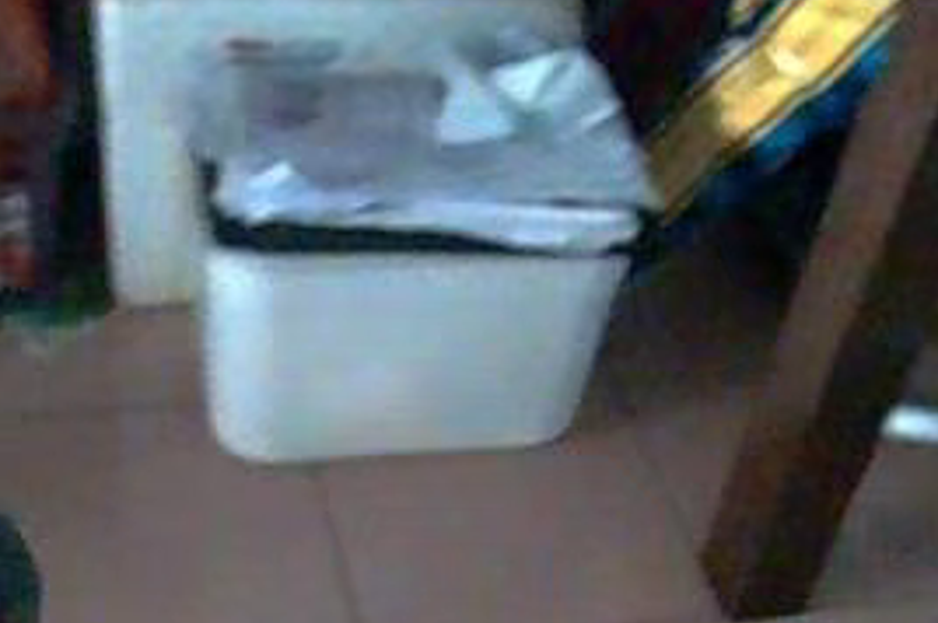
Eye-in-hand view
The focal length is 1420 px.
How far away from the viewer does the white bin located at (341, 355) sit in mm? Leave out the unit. 983
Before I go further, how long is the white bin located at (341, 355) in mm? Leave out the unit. 280
